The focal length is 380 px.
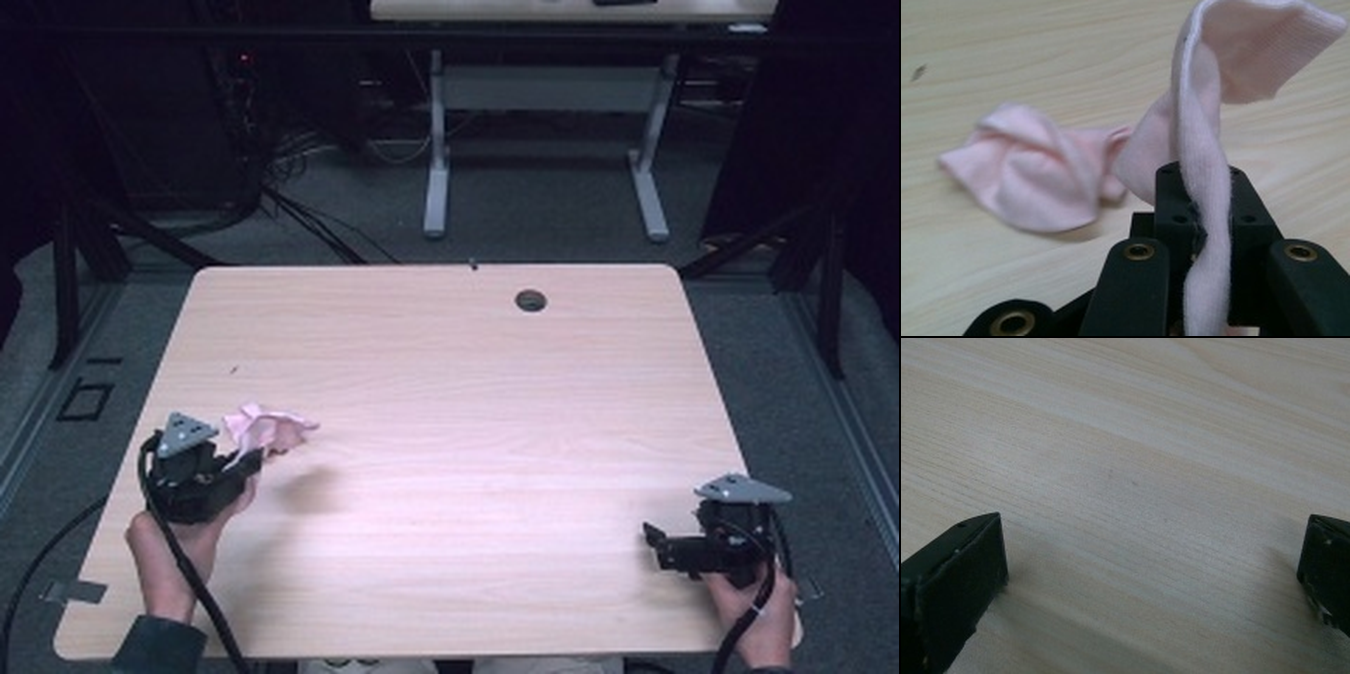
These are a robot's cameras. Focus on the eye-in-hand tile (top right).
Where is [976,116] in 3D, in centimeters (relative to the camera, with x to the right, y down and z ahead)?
(-9.2, -3.2, 24.5)

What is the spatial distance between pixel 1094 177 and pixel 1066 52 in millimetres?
118

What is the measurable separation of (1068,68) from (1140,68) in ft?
0.169

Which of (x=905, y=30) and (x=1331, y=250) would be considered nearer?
(x=1331, y=250)

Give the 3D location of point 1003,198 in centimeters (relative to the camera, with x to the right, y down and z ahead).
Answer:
(-6.3, 1.6, 20.6)

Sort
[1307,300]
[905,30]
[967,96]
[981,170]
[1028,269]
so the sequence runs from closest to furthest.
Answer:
[1307,300], [1028,269], [981,170], [967,96], [905,30]

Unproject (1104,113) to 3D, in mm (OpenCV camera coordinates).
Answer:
(-13, -35, 248)

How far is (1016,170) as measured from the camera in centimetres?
21.1

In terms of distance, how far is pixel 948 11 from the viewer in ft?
1.007

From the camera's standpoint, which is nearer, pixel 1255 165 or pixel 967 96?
pixel 1255 165

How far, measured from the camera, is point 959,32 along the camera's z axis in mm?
293

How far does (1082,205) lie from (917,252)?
8.3 centimetres

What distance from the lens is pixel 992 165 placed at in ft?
0.709

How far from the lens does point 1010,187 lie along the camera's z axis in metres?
0.206

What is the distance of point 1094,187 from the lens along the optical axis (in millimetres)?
207

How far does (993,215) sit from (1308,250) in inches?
6.76

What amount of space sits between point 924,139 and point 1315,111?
25.3 cm

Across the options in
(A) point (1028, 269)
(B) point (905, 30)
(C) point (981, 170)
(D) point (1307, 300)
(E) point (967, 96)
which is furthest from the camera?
(B) point (905, 30)

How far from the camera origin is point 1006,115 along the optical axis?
22.4 centimetres

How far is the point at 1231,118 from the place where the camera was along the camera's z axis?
24.7 centimetres

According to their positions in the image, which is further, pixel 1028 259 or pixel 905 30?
pixel 905 30

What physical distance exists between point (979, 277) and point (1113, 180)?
0.269 ft

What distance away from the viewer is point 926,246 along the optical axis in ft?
0.645
